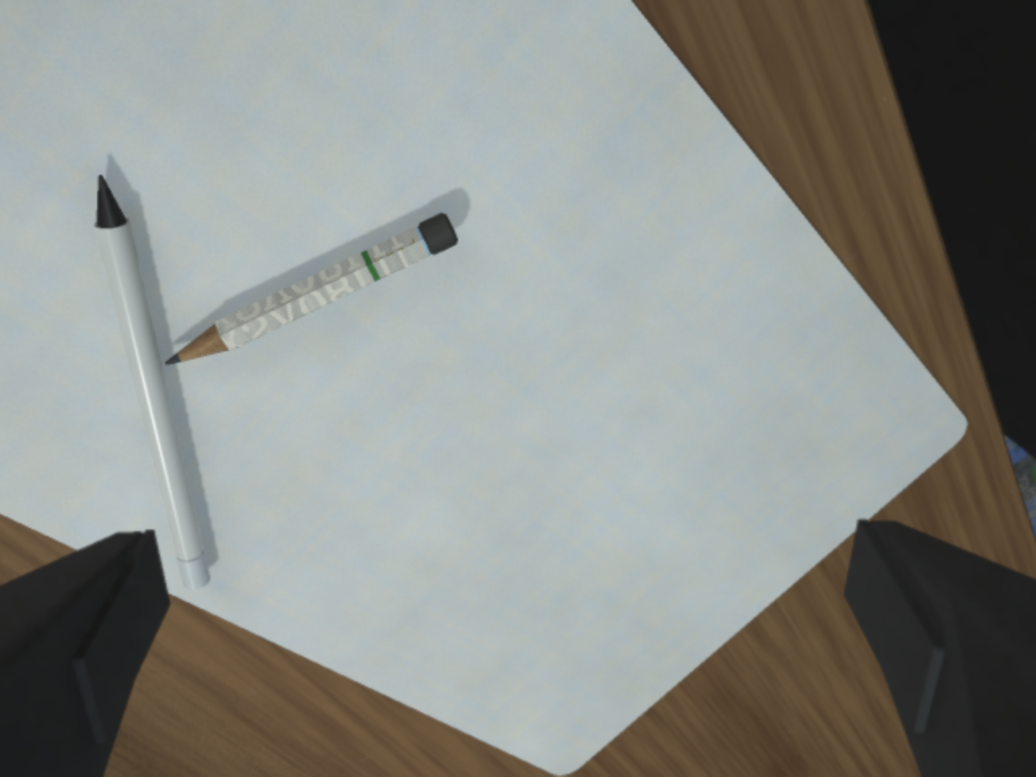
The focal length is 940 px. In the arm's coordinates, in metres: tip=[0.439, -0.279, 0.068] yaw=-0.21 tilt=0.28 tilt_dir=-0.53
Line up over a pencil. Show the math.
Pencil: pixel (322, 288)
Going straight down, the gripper lands at: (353, 199)
Gap right in the image ≈ -0.012 m
Gap up in the image ≈ -0.021 m
Image right, in the arm's axes = (cos(yaw), sin(yaw)) = (cos(-0.21), sin(-0.21)) = (0.978, -0.208)
Image up, in the arm's axes = (-sin(yaw), cos(yaw)) = (0.208, 0.978)
Move = gap right · image right + gap up · image up = -0.012 · (0.978, -0.208) + (-0.021) · (0.208, 0.978) = (-0.016, -0.018) m
Target = tip + move = (0.439, -0.279) + (-0.016, -0.018) = (0.423, -0.297) m
Length of the move = √((-0.016)² + (-0.018)²) = 0.024 m
Lined up to begin with (within 0.02 m)? 0.024 ≥ 0.02, so no
